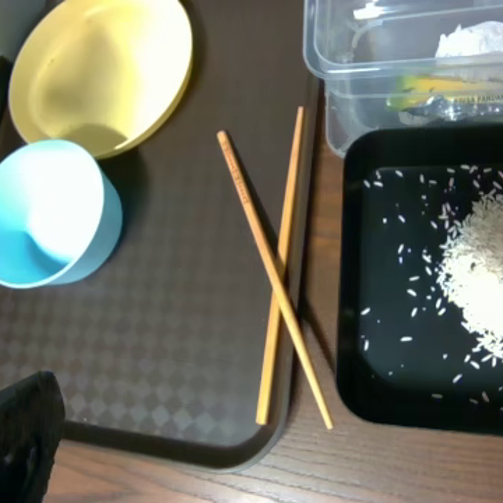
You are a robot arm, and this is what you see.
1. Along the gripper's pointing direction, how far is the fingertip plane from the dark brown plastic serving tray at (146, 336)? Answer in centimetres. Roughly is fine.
22 centimetres along the approach axis.
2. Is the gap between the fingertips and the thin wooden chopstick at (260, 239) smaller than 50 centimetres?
yes
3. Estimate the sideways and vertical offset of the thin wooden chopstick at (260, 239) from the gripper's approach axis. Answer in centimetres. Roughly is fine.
Move the gripper 2 centimetres left and 6 centimetres down.
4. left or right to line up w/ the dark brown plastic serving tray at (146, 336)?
I'd say left.
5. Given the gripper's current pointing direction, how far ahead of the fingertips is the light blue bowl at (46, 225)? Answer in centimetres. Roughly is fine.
29 centimetres in the pointing direction.
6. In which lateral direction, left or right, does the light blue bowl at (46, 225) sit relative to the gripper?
The answer is left.
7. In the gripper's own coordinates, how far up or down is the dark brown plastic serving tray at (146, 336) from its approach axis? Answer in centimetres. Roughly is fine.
You'd move 13 centimetres down.
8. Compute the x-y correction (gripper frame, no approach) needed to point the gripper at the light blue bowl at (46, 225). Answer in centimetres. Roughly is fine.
Aligning the claw with the light blue bowl at (46, 225) in the gripper's frame takes 20 centimetres left and 7 centimetres down.
